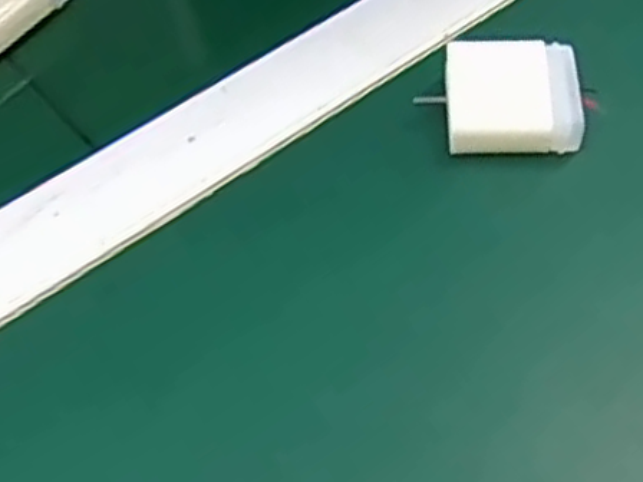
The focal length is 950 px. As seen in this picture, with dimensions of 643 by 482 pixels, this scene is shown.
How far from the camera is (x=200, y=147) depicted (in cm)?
35.3

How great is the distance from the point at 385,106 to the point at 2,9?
0.153m

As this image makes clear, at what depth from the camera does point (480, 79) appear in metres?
0.342

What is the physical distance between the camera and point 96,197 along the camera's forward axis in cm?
34.4

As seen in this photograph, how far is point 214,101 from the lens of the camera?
1.201 ft

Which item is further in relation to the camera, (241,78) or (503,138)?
(241,78)

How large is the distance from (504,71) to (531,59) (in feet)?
0.035

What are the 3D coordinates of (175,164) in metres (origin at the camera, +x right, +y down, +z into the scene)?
(-0.050, -0.027, 0.350)

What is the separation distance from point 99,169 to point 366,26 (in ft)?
0.385

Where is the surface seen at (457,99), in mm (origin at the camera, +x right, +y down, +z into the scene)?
(49, -51, 341)

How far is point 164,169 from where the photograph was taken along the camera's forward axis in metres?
0.349

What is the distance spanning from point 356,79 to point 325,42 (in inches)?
0.93

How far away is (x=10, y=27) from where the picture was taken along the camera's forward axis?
1.276ft

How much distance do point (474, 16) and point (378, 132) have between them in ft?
0.261

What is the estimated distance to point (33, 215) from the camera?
0.339m

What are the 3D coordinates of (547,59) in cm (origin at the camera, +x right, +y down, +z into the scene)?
(8.2, -6.6, 34.0)

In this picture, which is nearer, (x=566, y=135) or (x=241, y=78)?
(x=566, y=135)

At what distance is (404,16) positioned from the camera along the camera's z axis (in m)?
0.386

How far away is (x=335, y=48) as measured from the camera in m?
0.377
